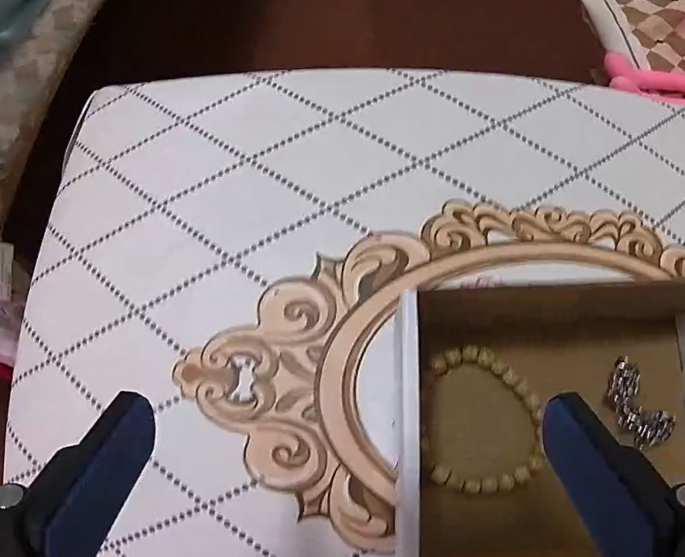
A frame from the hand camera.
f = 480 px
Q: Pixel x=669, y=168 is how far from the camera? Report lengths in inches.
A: I'd estimate 10.7 inches.
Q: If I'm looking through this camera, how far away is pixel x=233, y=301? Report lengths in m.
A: Its depth is about 0.255 meters.
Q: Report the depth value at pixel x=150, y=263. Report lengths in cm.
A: 26.4 centimeters or so.
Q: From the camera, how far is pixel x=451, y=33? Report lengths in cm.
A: It's 91.9 centimeters away.
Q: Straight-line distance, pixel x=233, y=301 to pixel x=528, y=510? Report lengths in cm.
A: Looks like 19.1 centimeters.
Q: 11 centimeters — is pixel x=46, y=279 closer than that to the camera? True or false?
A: False
